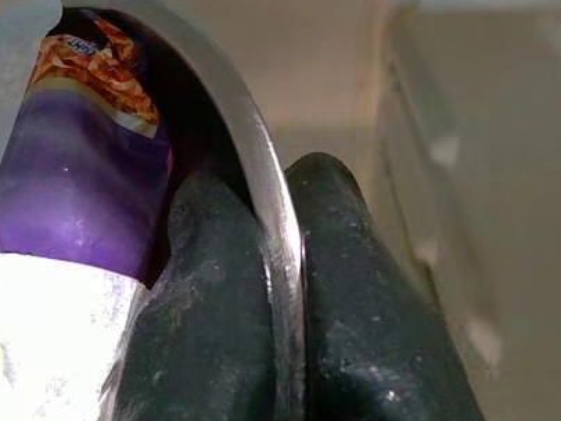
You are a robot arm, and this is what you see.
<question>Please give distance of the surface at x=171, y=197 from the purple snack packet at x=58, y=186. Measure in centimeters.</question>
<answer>~2.3 cm</answer>
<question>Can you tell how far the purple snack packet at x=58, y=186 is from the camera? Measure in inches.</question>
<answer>~3.8 in</answer>
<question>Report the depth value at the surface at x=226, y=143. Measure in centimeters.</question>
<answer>~8.7 cm</answer>
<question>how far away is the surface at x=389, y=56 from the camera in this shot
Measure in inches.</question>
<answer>~12.8 in</answer>
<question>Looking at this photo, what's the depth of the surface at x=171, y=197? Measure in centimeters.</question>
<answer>~11.1 cm</answer>
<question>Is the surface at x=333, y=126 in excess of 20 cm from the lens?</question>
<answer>yes</answer>
